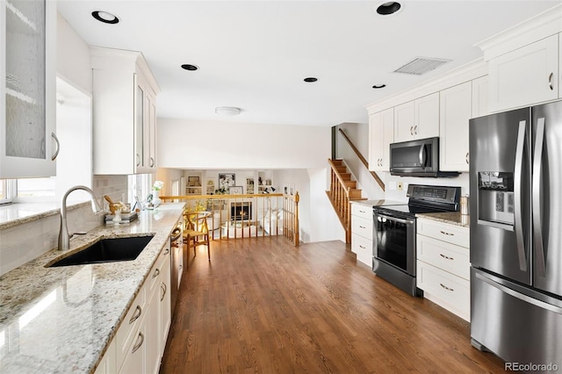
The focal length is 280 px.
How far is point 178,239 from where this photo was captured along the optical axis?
3016 millimetres

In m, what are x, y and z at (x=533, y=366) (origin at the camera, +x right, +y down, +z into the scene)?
(1.52, 1.08, 1.69)

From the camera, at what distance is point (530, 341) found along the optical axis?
169 cm

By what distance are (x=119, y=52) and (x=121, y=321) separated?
229cm

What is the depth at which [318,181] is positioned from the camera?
6.34m

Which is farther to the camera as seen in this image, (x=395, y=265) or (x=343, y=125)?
(x=343, y=125)

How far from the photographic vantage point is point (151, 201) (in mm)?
3877

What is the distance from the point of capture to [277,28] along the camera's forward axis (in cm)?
202

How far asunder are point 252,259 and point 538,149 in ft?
11.8

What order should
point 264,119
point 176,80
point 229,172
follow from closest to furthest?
point 176,80
point 264,119
point 229,172

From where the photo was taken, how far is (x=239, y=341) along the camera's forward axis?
2.24 metres

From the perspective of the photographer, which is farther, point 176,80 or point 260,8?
point 176,80

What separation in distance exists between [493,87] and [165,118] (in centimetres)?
486

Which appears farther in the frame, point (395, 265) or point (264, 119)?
point (264, 119)

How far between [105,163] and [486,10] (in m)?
3.03

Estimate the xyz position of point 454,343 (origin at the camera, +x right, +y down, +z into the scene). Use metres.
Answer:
(1.35, 1.22, 2.19)

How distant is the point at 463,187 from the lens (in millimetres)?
3145

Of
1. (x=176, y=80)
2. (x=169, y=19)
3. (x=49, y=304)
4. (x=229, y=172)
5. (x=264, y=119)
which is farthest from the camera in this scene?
(x=229, y=172)

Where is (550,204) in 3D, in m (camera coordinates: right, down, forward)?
(1.53, 0.10, 1.60)

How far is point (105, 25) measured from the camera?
2000 millimetres

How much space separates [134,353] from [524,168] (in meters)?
2.34

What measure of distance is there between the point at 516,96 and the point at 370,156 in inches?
89.4

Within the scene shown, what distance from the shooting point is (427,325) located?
2.46 metres
